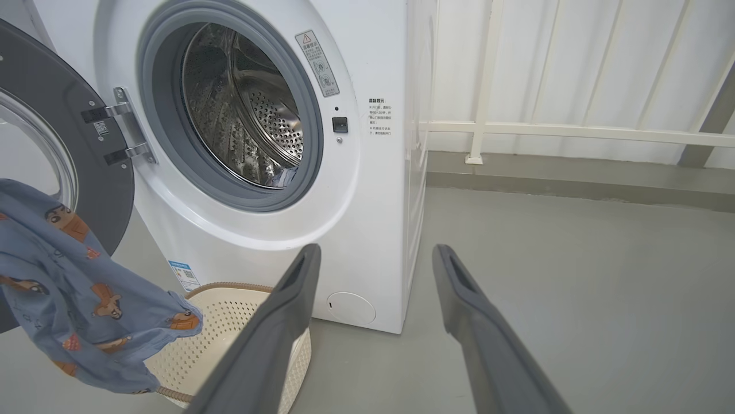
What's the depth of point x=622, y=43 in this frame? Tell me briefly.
836mm or so.
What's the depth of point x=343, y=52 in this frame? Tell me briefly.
317mm or so.
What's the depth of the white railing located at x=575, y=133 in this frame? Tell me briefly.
979mm or so.
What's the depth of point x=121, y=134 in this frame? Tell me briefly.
456mm or so.
